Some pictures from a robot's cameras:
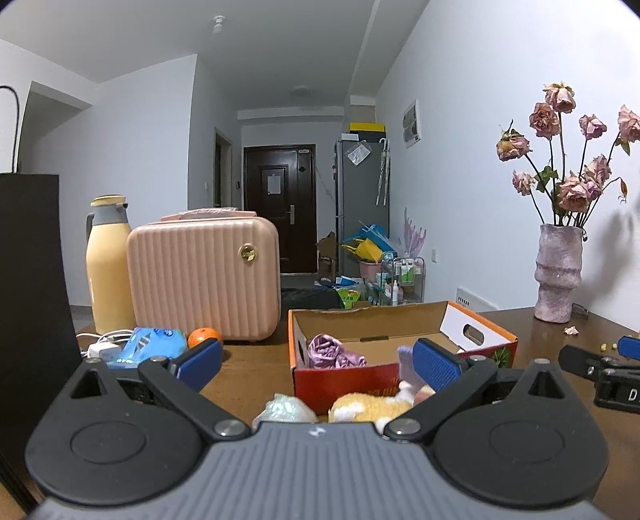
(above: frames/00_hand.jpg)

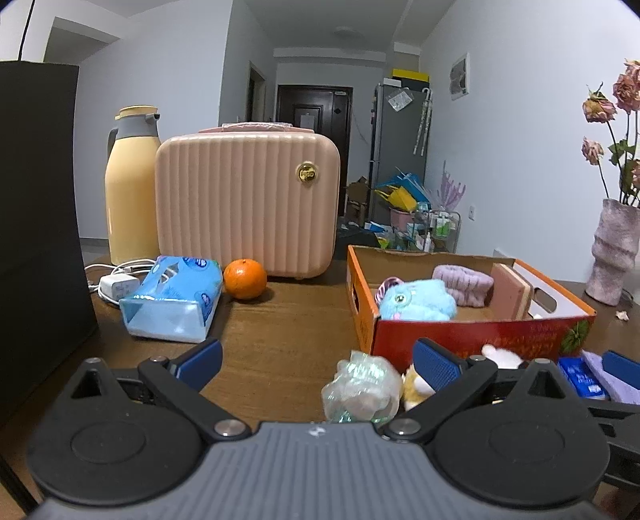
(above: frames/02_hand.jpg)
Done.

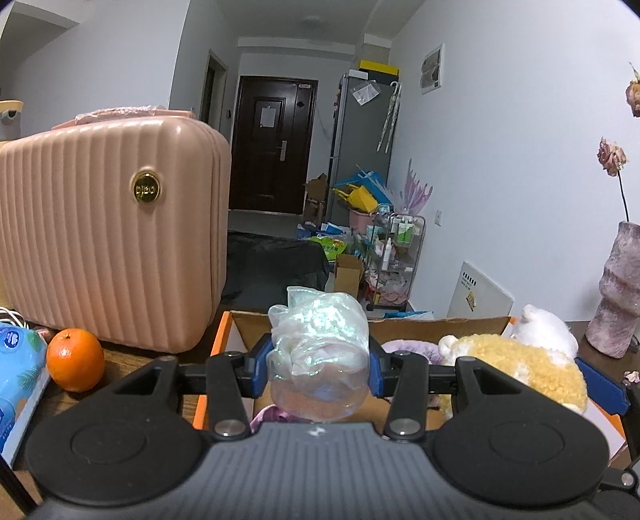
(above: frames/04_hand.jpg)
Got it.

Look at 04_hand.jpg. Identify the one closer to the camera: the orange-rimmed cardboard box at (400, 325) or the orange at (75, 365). the orange
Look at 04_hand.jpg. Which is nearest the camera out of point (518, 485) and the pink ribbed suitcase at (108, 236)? point (518, 485)
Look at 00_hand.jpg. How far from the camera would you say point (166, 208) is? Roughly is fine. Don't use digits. eight feet
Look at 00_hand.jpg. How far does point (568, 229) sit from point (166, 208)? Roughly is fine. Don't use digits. ten feet
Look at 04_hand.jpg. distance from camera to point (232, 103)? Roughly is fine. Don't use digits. twelve feet
